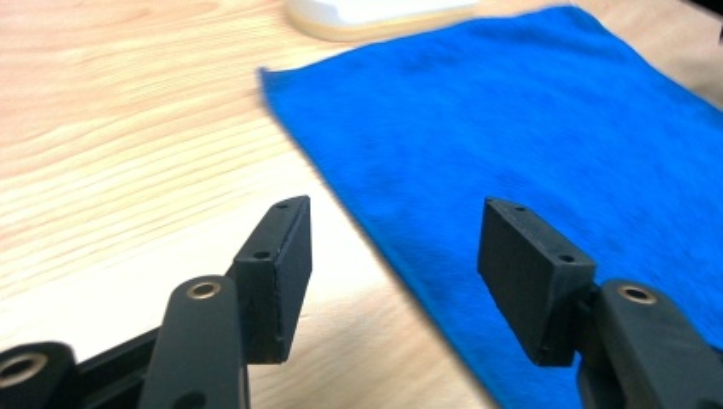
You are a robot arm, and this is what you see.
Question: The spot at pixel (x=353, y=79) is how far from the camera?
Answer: It's roughly 21.9 centimeters from the lens.

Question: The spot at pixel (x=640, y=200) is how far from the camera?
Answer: It's roughly 20.5 centimeters from the lens.

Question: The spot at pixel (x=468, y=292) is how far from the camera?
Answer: It's roughly 15.2 centimeters from the lens.

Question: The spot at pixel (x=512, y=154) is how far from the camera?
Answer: It's roughly 20.8 centimeters from the lens.

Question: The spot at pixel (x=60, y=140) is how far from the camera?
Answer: It's roughly 16.2 centimeters from the lens.

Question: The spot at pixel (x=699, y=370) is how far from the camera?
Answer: It's roughly 4.8 centimeters from the lens.

